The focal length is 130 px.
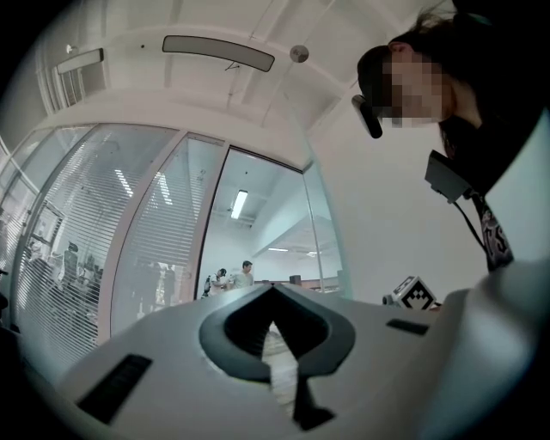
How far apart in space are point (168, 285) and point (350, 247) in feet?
4.608

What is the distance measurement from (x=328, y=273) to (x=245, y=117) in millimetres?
2154

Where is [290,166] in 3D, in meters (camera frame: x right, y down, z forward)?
(0.194, -0.610, 1.417)

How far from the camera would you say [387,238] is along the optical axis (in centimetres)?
84.0

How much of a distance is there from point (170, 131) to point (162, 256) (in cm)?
116.6

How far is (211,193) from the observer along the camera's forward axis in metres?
0.831

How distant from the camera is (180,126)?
95.1cm

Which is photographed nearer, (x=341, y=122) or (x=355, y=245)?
(x=355, y=245)

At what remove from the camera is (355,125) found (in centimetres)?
129.6

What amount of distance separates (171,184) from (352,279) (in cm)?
163.0

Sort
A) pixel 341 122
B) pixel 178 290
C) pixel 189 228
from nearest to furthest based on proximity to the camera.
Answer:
pixel 178 290, pixel 189 228, pixel 341 122

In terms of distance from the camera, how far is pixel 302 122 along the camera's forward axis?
7.044 ft

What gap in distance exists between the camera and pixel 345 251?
3.826ft

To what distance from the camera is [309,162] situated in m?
1.627

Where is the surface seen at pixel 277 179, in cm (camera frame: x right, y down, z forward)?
(8.3, -105.0, 328.6)

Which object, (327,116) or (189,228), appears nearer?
(189,228)

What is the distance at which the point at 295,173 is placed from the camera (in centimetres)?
144.1
